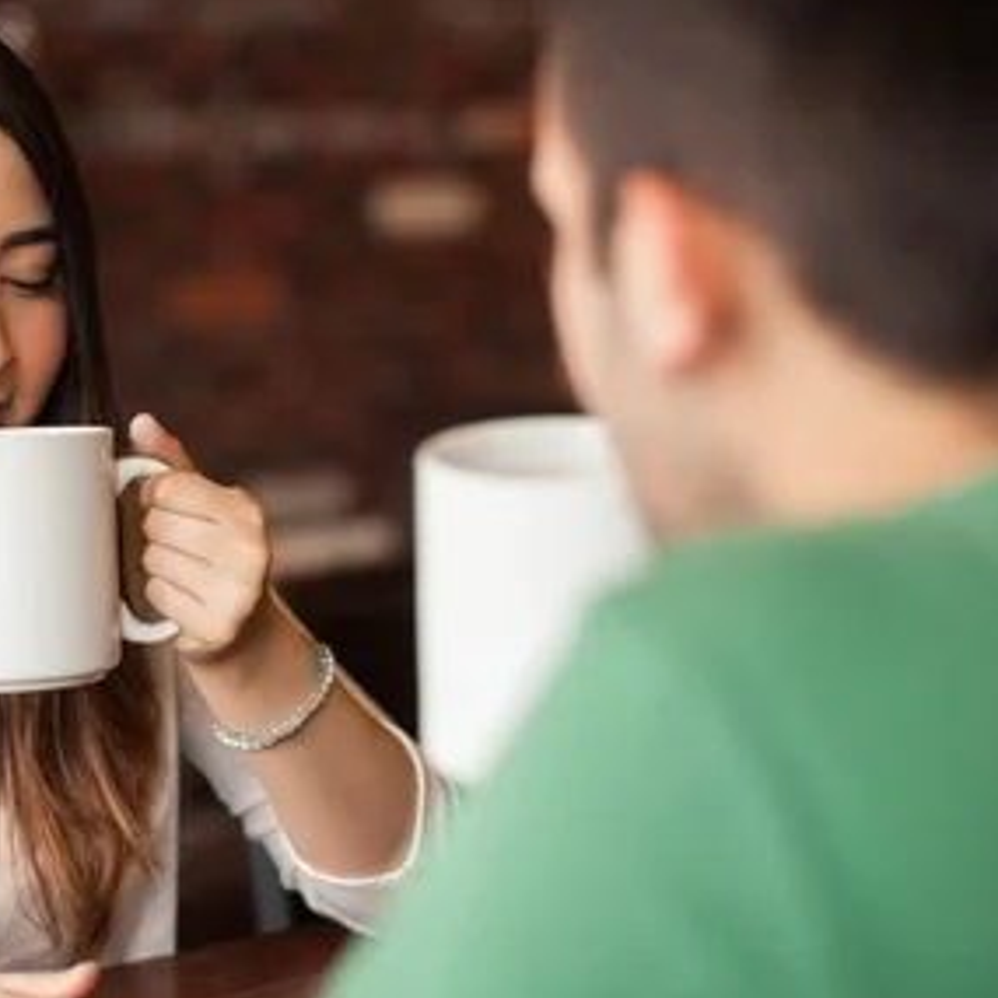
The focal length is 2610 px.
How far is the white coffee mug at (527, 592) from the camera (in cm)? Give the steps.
Edges: (466, 425), (475, 782)
Physical size ≈ 17.2 cm
Size in pixels = √((475 - 466)² + (782 - 425)²) = 357 px
Depth = focal length × physical size / size in pixels = 2610 × 17.2 / 357 = 125.7 cm
